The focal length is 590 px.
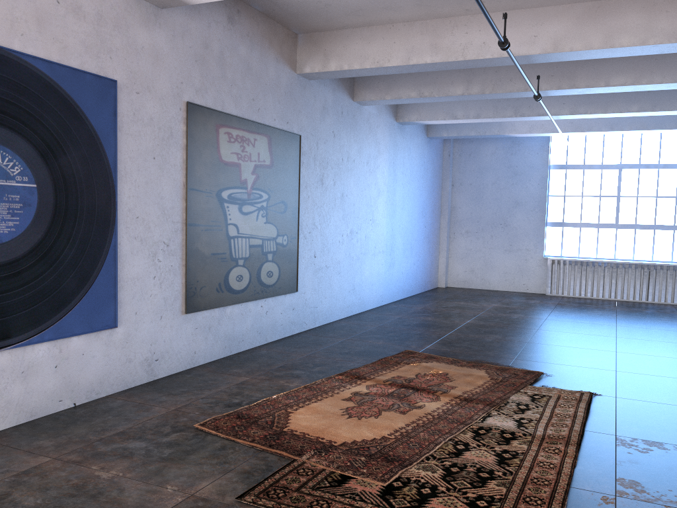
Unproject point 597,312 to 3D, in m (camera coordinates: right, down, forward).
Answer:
(4.37, 0.85, 10.93)

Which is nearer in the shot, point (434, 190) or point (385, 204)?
point (385, 204)

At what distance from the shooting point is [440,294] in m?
13.1

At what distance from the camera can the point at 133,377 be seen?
17.6 feet

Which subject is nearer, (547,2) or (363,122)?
(547,2)

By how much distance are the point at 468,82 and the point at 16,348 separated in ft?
22.3

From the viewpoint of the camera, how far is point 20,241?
4.24m

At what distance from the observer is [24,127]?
4.22 meters

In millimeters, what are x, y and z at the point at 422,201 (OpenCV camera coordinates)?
(1311, -1446, 12948)

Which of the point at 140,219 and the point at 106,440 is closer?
the point at 106,440

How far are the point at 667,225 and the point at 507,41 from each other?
9.10 metres

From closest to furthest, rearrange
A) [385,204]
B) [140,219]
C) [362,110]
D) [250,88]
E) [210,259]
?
[140,219]
[210,259]
[250,88]
[362,110]
[385,204]

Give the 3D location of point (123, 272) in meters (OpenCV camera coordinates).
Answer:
(-2.12, 0.05, 5.16)

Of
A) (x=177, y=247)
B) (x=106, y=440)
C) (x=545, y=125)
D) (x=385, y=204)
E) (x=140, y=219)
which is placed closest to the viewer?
(x=106, y=440)

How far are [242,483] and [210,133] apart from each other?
3.87m

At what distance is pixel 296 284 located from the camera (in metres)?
7.97

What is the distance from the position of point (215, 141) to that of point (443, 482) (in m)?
4.28

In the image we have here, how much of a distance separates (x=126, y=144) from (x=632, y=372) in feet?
18.6

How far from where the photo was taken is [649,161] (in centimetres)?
1278

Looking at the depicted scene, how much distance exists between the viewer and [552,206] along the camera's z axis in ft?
44.7

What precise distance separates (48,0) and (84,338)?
261 centimetres

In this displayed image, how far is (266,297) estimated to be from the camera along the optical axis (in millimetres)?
7285

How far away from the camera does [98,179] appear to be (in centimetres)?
485
